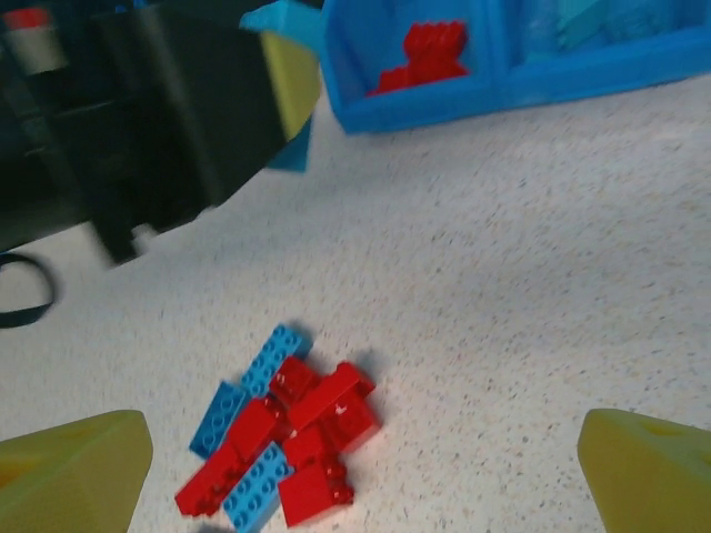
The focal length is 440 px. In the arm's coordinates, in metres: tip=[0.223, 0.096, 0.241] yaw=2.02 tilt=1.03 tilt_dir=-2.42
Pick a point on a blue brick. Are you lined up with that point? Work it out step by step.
Blue brick: pixel (284, 343)
Where the gripper would land if it went straight down: (510, 484)
Gap right in the image ≈ -0.166 m
Gap up in the image ≈ 0.113 m
Image right, in the arm's axes = (cos(yaw), sin(yaw)) = (cos(2.02), sin(2.02)) = (-0.434, 0.901)
Image up, in the arm's axes = (-sin(yaw), cos(yaw)) = (-0.901, -0.434)
Move = gap right × image right + gap up × image up = -0.166 × (-0.434, 0.901) + 0.113 × (-0.901, -0.434) = (-0.030, -0.199) m
Goal = tip + move = (0.223, 0.096) + (-0.030, -0.199) = (0.193, -0.103) m
Length of the move = √((-0.030)² + (-0.199)²) = 0.201 m
Lined up (within 0.02 m)? 0.201 ≥ 0.02, so no
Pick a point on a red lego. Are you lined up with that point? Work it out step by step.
Red lego: pixel (314, 491)
Where the gripper would land if it went straight down: (510, 484)
Gap right in the image ≈ -0.127 m
Gap up in the image ≈ -0.002 m
Image right, in the arm's axes = (cos(yaw), sin(yaw)) = (cos(2.02), sin(2.02)) = (-0.434, 0.901)
Image up, in the arm's axes = (-sin(yaw), cos(yaw)) = (-0.901, -0.434)
Move = gap right × image right + gap up × image up = -0.127 × (-0.434, 0.901) + (-0.002) × (-0.901, -0.434) = (0.057, -0.114) m
Goal = tip + move = (0.223, 0.096) + (0.057, -0.114) = (0.280, -0.018) m
Length of the move = √(0.057² + (-0.114)²) = 0.127 m
Lined up (within 0.02 m)? 0.127 ≥ 0.02, so no
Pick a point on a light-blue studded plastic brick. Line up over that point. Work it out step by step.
Light-blue studded plastic brick: pixel (230, 399)
Where the gripper would land if it went straight down: (510, 484)
Gap right in the image ≈ -0.218 m
Gap up in the image ≈ 0.072 m
Image right, in the arm's axes = (cos(yaw), sin(yaw)) = (cos(2.02), sin(2.02)) = (-0.434, 0.901)
Image up, in the arm's axes = (-sin(yaw), cos(yaw)) = (-0.901, -0.434)
Move = gap right × image right + gap up × image up = -0.218 × (-0.434, 0.901) + 0.072 × (-0.901, -0.434) = (0.030, -0.228) m
Goal = tip + move = (0.223, 0.096) + (0.030, -0.228) = (0.253, -0.132) m
Length of the move = √(0.030² + (-0.228)²) = 0.230 m
Lined up to begin with (within 0.02 m)? 0.230 ≥ 0.02, so no
